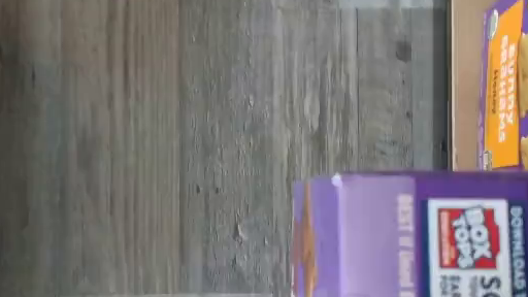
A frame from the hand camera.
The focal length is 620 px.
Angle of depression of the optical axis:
86 deg
